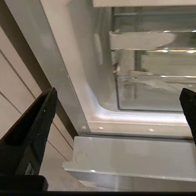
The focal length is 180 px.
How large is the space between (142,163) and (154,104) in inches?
3.97

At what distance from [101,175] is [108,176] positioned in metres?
0.01

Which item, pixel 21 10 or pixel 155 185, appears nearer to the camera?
pixel 21 10

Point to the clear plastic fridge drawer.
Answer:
[175,90]

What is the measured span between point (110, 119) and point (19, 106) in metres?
0.16

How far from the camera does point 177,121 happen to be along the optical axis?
0.27 metres

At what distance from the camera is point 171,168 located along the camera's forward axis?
276 millimetres

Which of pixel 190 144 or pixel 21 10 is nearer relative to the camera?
pixel 21 10

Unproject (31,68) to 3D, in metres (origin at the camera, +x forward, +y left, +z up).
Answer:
(0.248, 0.092, 0.041)

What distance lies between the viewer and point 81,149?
1.022 ft

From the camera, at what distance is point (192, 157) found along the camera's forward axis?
0.28 m

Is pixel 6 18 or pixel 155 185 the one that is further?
pixel 155 185

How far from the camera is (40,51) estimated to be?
0.598 feet

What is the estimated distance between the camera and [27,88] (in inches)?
10.72

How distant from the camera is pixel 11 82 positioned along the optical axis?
0.26 metres

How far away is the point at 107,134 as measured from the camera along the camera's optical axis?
0.32 m

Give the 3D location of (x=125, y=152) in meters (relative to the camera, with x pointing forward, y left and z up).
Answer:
(0.301, -0.047, -0.093)
